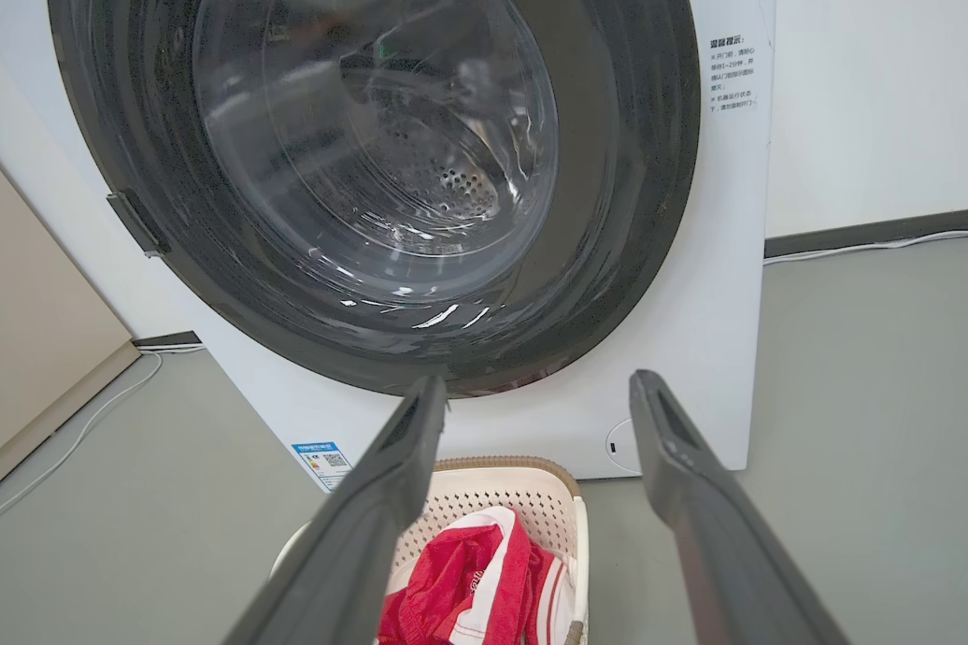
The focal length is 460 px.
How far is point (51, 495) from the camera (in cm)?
88.3
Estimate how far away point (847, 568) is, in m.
0.452
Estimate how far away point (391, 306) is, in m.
0.448
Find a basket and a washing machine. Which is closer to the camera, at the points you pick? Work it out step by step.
Basket: at (528, 484), depth ≈ 48.1 cm
Washing machine: at (433, 160), depth ≈ 41.0 cm
Comparison: 41.0 < 48.1
Closer to the camera: washing machine
